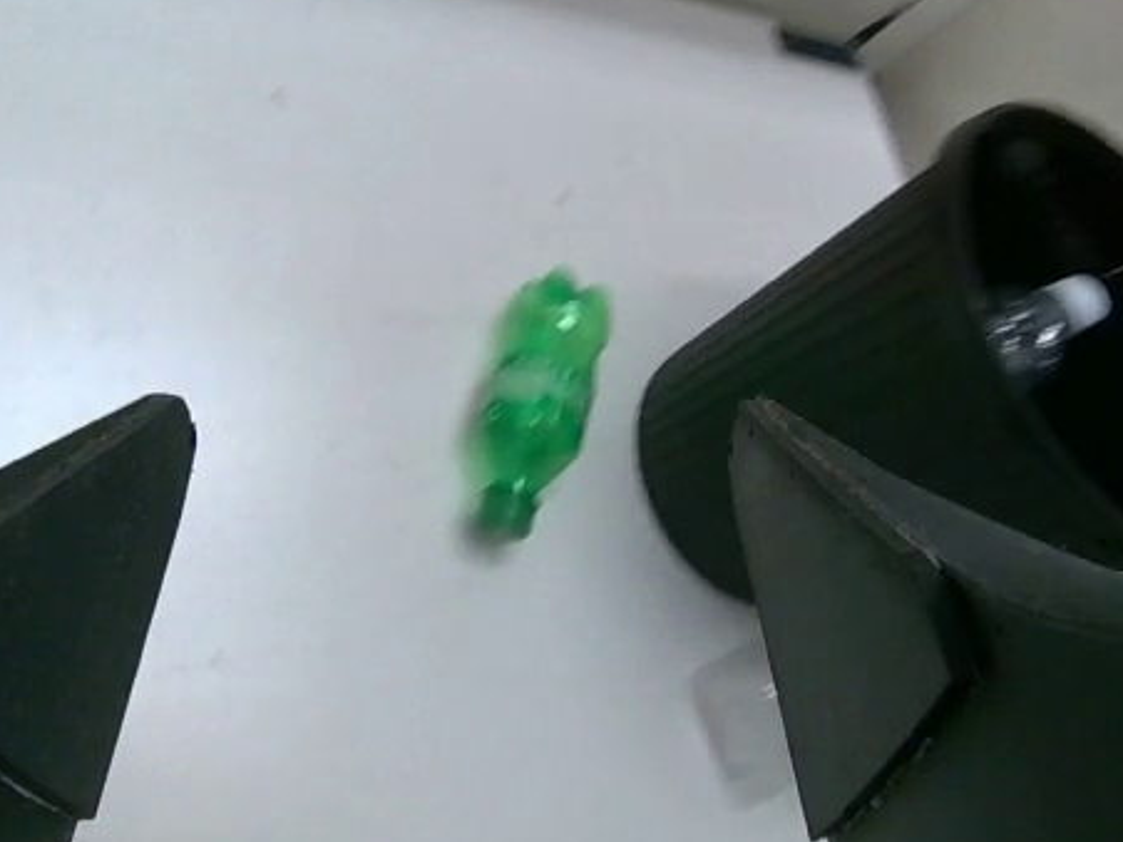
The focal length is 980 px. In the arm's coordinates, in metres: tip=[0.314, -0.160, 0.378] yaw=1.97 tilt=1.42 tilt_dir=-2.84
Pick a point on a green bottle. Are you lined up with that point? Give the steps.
Green bottle: at (555, 324)
Spot straight below the gripper: (70, 692)
Error right in the picture ≈ 0.215 m
Error up in the picture ≈ 0.209 m
Picture right, in the arm's axes = (cos(yaw), sin(yaw)) = (cos(1.97), sin(1.97)) = (-0.389, 0.921)
Picture up, in the arm's axes = (-sin(yaw), cos(yaw)) = (-0.921, -0.389)
Move = error right · picture right + error up · picture up = 0.215 · (-0.389, 0.921) + 0.209 · (-0.921, -0.389) = (-0.276, 0.117) m
New position = tip + move = (0.314, -0.160) + (-0.276, 0.117) = (0.038, -0.043) m
Length of the move = √((-0.276)² + 0.117²) = 0.300 m
Lined up (within 0.02 m)? 0.300 ≥ 0.02, so no
